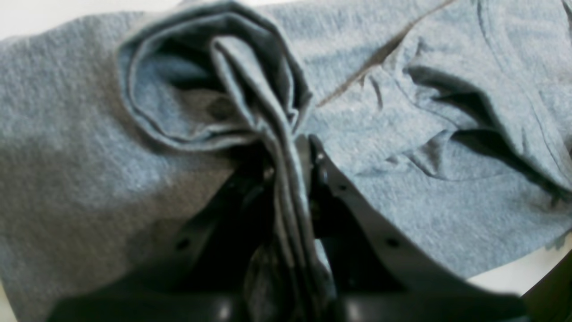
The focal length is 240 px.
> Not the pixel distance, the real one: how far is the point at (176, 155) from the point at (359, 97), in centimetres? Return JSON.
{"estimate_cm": 9.9}
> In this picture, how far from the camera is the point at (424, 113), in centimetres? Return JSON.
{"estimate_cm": 14.1}
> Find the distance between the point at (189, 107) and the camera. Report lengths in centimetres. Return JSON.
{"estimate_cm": 11.5}
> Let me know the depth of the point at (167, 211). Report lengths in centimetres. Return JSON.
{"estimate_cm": 11.6}
